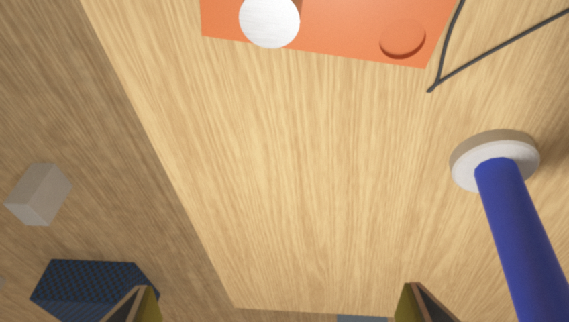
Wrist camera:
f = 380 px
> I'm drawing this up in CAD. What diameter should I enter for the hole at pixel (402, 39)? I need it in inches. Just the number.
1.5
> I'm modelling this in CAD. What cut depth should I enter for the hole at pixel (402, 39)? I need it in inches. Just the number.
0.3
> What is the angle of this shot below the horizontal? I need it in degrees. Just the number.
42
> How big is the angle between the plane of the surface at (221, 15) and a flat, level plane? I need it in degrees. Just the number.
0
